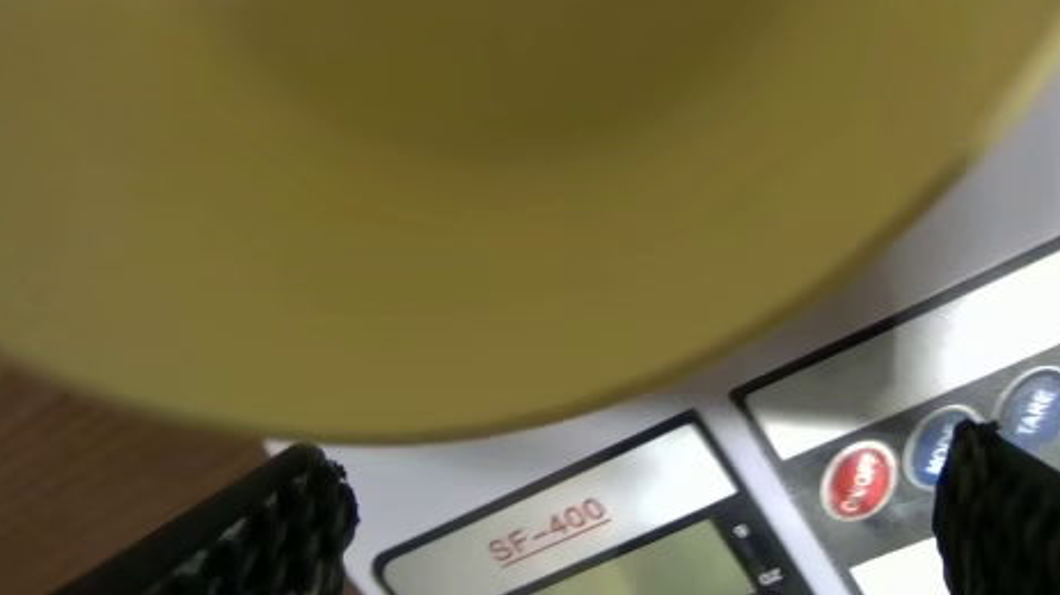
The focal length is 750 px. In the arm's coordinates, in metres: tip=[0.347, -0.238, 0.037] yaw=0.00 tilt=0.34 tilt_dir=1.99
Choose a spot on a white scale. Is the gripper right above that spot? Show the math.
White scale: pixel (715, 506)
Where the gripper would land: (658, 414)
Gap right in the picture ≈ 0.009 m
Gap up in the picture ≈ -0.017 m
Picture right, in the arm's axes = (cos(yaw), sin(yaw)) = (cos(0.00), sin(0.00)) = (1.000, 0.000)
Picture up, in the arm's axes = (-sin(yaw), cos(yaw)) = (0.000, 1.000)
Move = gap right × picture right + gap up × picture up = 0.009 × (1.000, 0.000) + (-0.017) × (0.000, 1.000) = (0.009, -0.017) m
New position = tip + move = (0.347, -0.238) + (0.009, -0.017) = (0.356, -0.255) m
Distance to move = √(0.009² + (-0.017)²) = 0.019 m
Lined up (within 0.02 m)? 0.019 < 0.02, so yes
